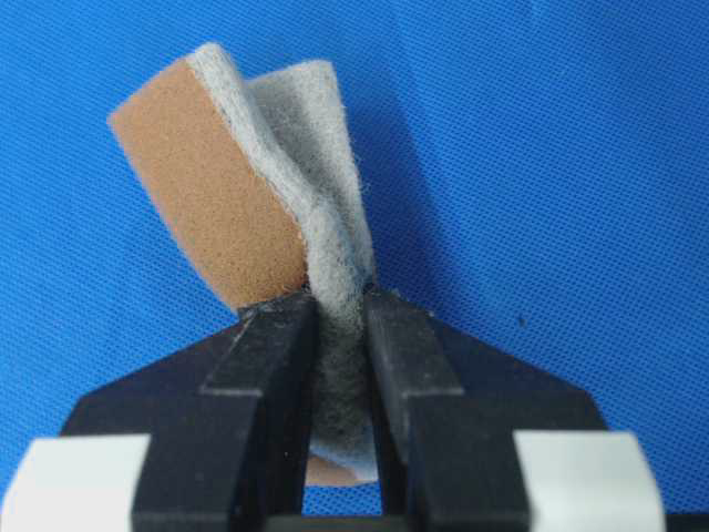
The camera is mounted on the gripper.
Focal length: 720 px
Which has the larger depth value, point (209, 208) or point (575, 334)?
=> point (575, 334)
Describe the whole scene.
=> A pair of black gripper fingers with white parts reaches in from the bottom of the picture and closes around a soft, folded piece of material. The material is orange-brown on one side and fuzzy grey on the other. Behind it is a blue textured surface.
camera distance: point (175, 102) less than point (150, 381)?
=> nope
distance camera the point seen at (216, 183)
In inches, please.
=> 6.4 inches from the camera.
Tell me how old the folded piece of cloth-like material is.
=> Can't tell its age from a photo.
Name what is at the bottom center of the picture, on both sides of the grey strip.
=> Black gripper fingers
